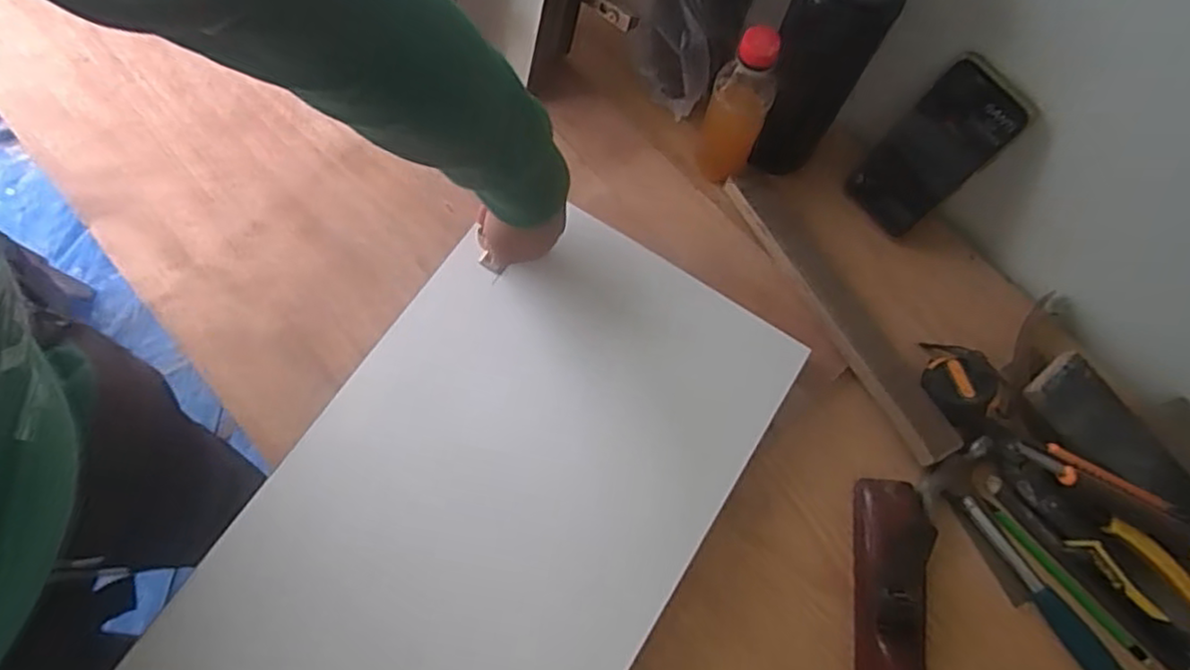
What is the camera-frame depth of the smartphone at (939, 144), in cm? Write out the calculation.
Opposite edges: (1005, 79), (869, 215)
Physical span parallel to the image plane ≈ 17.0 cm
Apparent span = √((1005 - 869)² + (215 - 79)²) = 192 px
Focal length ≈ 690 px
Depth = focal length × physical span / apparent span = 690 × 17.0 / 192 = 61.1 cm
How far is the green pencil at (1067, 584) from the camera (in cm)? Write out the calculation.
Opposite edges: (989, 504), (1148, 663)
Physical span parallel to the image plane ≈ 18.8 cm
Apparent span = √((1148 - 989)² + (663 - 504)²) = 225 px
Depth = focal length × physical span / apparent span = 690 × 18.8 / 225 = 57.7 cm
